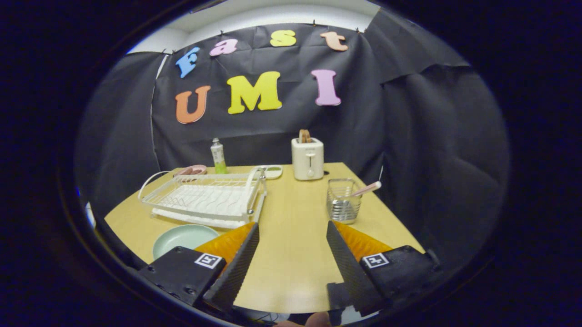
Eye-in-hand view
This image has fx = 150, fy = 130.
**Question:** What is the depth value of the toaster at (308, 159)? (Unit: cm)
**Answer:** 57.4

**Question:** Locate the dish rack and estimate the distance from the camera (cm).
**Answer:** (204, 197), 43.1 centimetres

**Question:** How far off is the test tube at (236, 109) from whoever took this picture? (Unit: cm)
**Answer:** not in this picture

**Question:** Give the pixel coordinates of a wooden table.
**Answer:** (291, 254)

